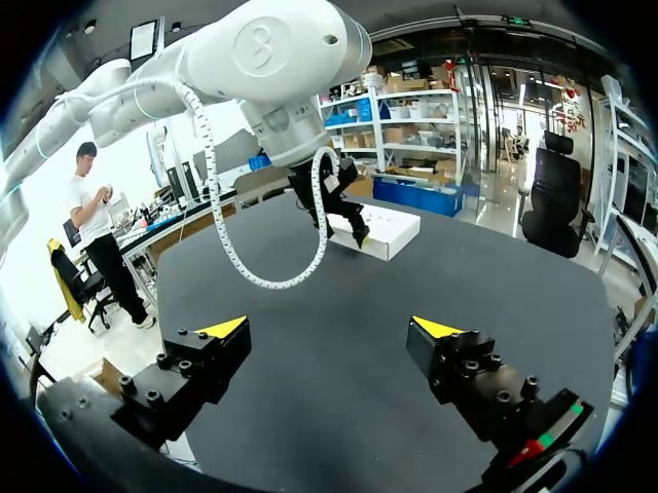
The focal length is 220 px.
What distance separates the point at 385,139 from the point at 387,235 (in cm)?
283.1

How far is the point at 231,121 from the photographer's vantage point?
9.039ft

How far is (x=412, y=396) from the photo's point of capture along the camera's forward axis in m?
0.181

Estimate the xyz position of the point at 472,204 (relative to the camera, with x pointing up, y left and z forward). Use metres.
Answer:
(0.491, -1.643, 2.117)

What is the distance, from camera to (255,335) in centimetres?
28.9

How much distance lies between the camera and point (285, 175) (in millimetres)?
2178

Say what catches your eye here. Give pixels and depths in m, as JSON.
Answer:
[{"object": "box", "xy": [390, 233], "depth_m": 0.420}]

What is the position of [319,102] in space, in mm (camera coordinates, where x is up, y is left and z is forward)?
(2558, 219, 3217)

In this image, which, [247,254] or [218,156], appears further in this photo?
[218,156]

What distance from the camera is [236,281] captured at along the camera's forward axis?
41.5 centimetres

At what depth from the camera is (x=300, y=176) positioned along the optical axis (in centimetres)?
31.5

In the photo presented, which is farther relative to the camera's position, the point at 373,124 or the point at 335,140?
the point at 335,140

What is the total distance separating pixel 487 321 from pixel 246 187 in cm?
190.0

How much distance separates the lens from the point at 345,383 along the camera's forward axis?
212 mm

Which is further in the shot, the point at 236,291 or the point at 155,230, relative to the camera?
the point at 155,230

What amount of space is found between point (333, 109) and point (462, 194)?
2.635 m

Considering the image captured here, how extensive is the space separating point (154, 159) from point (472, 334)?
1.929m

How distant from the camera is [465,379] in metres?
0.052
